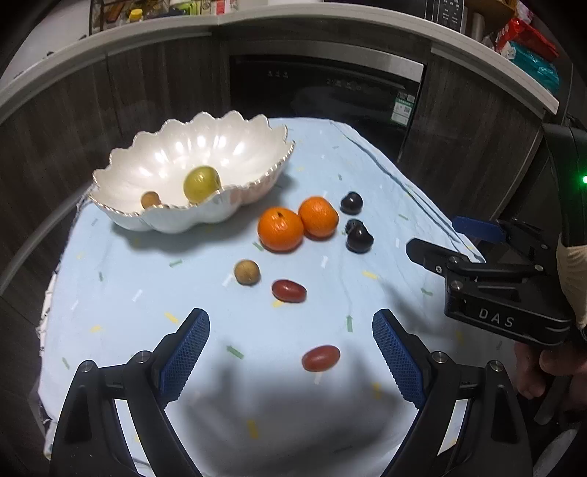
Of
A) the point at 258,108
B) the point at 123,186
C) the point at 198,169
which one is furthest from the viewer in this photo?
the point at 258,108

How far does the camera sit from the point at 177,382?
0.068 m

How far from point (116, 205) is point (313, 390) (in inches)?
11.77

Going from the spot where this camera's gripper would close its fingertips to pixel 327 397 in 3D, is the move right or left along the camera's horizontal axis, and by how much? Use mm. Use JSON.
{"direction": "right", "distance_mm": 29}

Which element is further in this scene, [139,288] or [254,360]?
[139,288]

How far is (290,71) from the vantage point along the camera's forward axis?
1.580 ft

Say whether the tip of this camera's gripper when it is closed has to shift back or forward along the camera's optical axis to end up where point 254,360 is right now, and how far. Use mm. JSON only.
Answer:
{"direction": "forward", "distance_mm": 28}

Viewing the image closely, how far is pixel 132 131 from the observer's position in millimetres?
448

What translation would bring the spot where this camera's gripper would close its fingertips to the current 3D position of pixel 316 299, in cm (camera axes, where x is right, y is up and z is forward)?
(2.4, -0.9, 6.7)

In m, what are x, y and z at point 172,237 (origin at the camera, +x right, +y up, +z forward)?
(-0.136, 0.014, 0.236)

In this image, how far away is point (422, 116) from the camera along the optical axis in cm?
39.0

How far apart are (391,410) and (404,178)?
348mm

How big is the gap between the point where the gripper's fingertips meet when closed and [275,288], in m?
0.060

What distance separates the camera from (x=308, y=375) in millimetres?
152

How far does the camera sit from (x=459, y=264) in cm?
10.3

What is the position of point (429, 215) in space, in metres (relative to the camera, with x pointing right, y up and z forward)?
(0.201, 0.049, 0.277)

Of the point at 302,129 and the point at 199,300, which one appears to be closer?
the point at 199,300

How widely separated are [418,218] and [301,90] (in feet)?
1.609

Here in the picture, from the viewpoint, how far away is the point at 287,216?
0.217 meters

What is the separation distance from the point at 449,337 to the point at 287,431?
0.557 ft

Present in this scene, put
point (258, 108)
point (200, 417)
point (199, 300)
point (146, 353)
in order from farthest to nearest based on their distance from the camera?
point (258, 108) > point (199, 300) > point (200, 417) > point (146, 353)

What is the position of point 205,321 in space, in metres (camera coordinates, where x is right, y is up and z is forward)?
(-0.042, -0.036, 0.104)

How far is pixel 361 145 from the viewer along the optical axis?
0.401 m

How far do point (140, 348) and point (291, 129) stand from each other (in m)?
0.477

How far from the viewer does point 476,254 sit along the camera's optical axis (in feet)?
0.740

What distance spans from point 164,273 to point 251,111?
2.156 ft
